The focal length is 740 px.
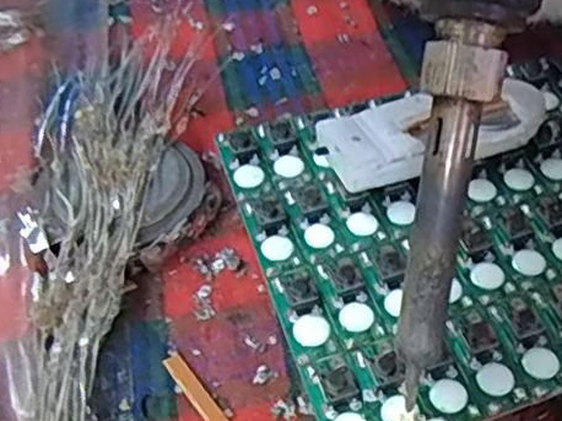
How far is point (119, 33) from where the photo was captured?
0.237m

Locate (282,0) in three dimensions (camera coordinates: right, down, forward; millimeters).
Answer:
(1, -67, 246)

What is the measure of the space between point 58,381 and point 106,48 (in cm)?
12.3

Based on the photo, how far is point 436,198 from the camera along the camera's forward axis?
118 mm

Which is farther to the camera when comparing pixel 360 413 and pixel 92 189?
pixel 92 189

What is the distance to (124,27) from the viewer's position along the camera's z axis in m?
0.238

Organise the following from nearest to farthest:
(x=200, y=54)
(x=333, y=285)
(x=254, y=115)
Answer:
(x=333, y=285) < (x=254, y=115) < (x=200, y=54)

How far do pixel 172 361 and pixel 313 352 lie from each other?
3.2 cm

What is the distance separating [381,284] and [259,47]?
0.106 meters

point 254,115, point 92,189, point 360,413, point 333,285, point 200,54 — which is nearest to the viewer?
point 360,413

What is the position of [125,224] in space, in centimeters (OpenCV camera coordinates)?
(-3.4, 0.3, 16.8)

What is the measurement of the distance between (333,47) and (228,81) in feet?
0.113

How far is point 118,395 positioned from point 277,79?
106mm

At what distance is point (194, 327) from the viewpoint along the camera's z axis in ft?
0.533

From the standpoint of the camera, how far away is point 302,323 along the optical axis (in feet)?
0.475

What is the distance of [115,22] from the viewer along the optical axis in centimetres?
24.0

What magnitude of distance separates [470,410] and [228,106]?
11.6cm

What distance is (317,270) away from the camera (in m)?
0.154

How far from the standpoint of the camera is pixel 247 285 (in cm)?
17.0

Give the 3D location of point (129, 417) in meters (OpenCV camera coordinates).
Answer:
(-0.030, 0.041, 0.149)

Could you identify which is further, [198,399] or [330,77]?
[330,77]

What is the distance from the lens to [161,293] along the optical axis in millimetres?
170
